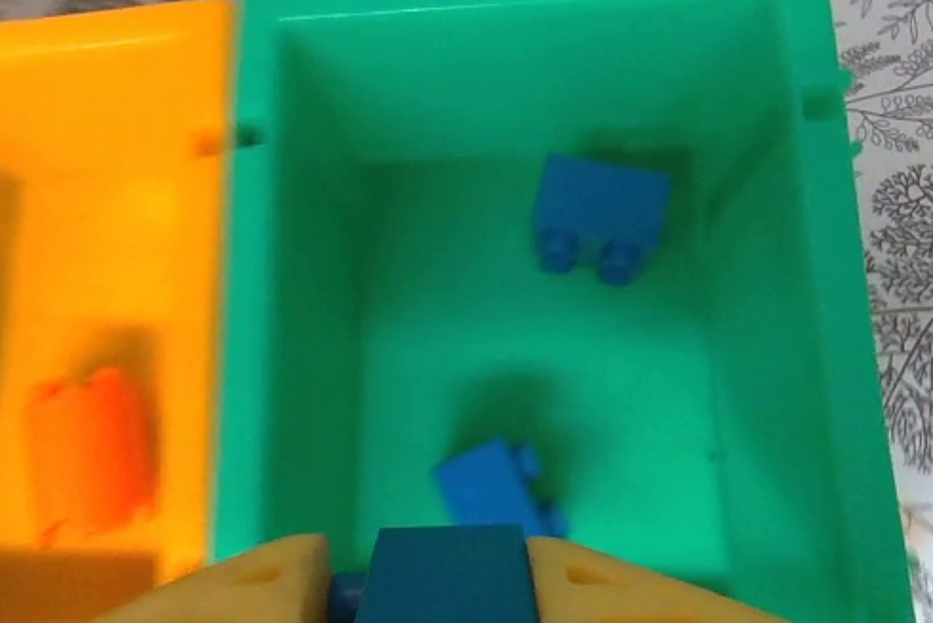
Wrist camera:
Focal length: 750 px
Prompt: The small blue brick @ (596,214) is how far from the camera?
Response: ~7.3 in

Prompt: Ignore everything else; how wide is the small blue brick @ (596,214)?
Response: ~1.2 in

